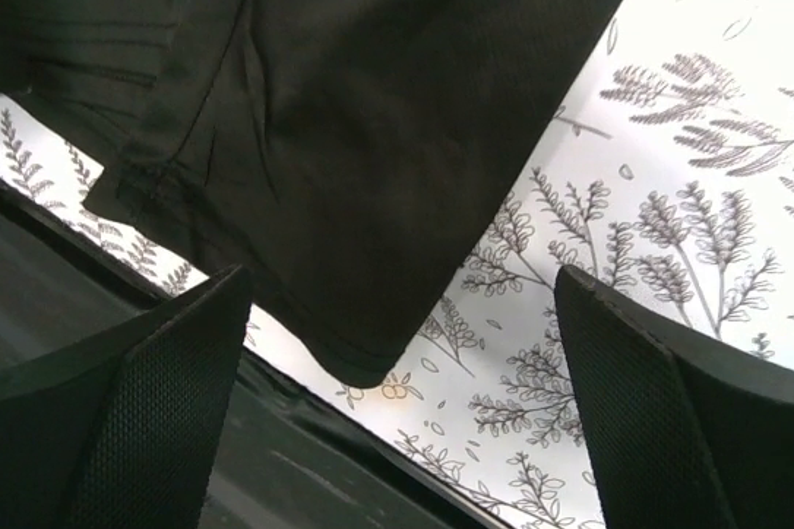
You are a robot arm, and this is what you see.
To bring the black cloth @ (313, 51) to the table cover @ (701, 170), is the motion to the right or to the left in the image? right
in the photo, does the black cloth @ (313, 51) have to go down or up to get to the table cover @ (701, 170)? down
